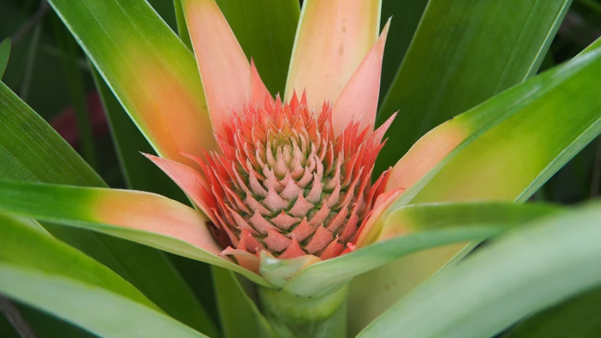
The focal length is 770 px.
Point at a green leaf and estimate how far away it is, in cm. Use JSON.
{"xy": [415, 238], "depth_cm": 22.0}
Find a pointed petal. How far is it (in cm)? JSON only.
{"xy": [361, 91], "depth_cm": 31.6}
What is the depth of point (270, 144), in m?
0.295
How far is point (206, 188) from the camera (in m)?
0.304
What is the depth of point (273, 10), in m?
0.361
